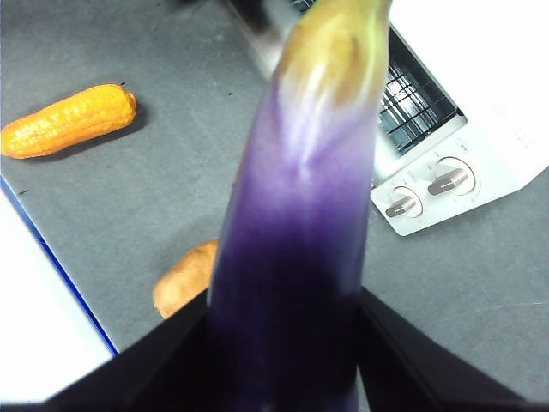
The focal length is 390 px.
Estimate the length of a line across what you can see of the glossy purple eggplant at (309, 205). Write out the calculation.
True size: about 3.2 cm
Edge pixels: (230, 198), (368, 211)
Size in the image = sqrt((368 - 230)^2 + (211 - 198)^2) = 139 px
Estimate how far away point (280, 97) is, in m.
0.083
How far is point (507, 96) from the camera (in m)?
0.306
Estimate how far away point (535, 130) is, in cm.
30.4
